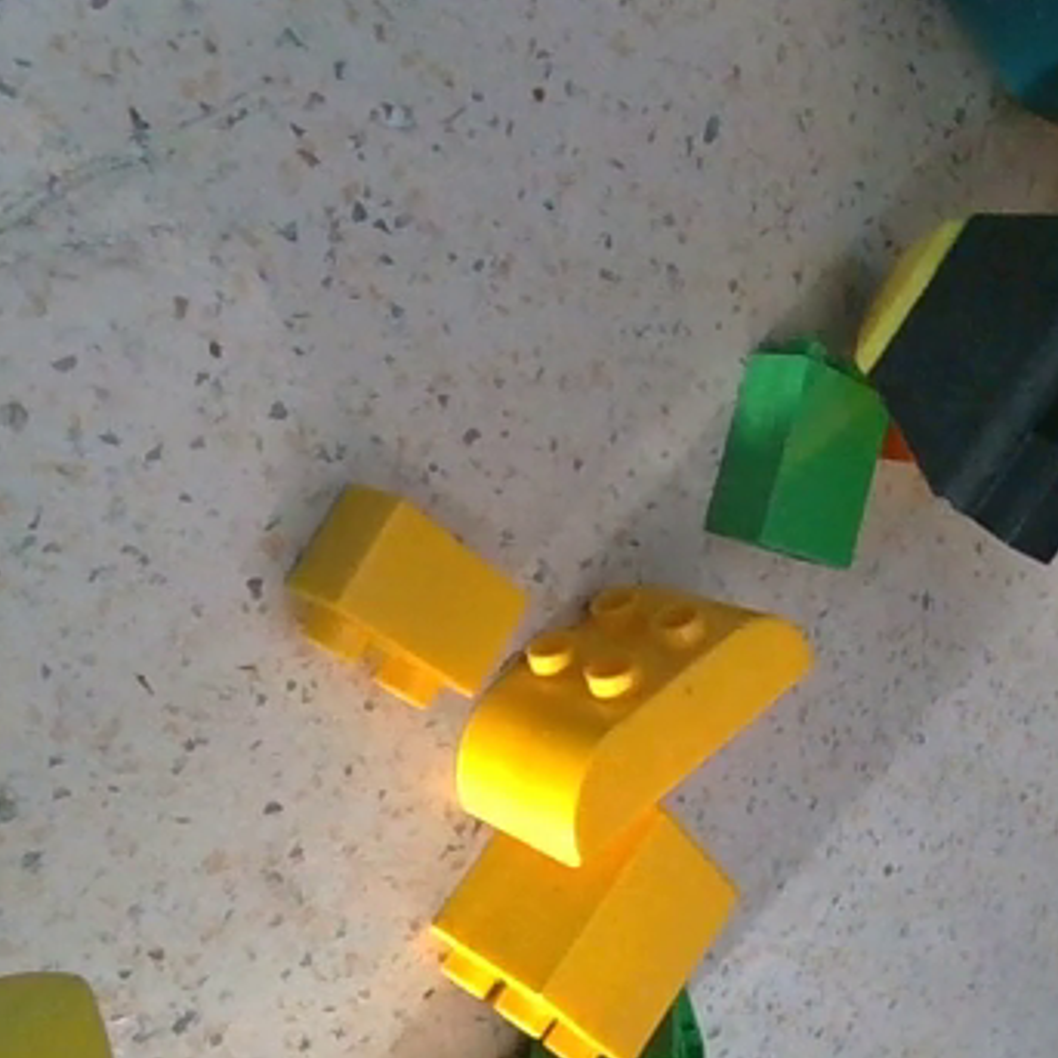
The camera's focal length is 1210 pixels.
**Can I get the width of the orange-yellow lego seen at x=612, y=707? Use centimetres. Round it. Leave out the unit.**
3

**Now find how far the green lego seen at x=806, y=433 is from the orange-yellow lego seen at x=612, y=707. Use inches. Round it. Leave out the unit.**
3

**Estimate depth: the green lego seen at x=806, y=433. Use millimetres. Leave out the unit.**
239

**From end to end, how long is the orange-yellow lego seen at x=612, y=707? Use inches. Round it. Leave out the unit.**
2

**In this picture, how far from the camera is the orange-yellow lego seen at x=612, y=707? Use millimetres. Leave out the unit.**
199

